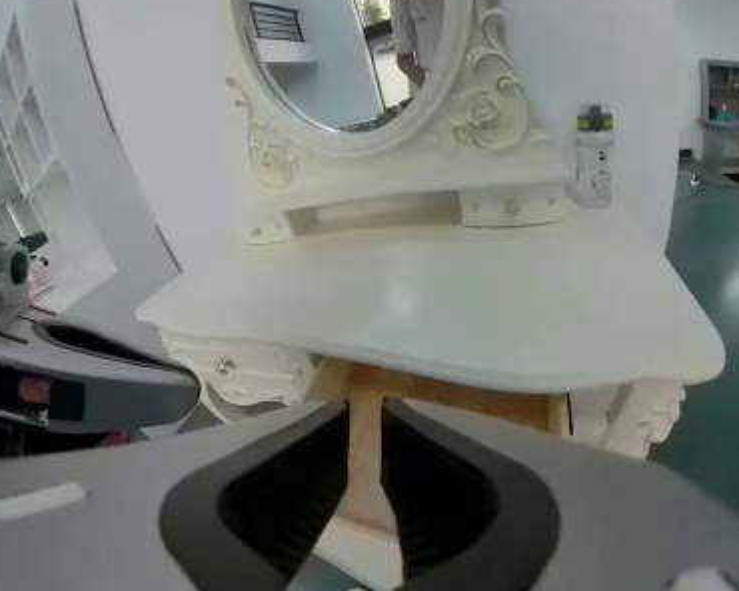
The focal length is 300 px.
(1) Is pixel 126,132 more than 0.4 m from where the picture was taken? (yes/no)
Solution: Yes
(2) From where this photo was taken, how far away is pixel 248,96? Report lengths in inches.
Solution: 22.7 in
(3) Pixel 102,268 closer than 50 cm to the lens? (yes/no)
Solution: No
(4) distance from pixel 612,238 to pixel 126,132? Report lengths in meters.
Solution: 1.443 m
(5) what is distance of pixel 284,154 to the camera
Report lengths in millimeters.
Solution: 650 mm
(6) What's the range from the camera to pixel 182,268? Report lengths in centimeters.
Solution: 118.1 cm
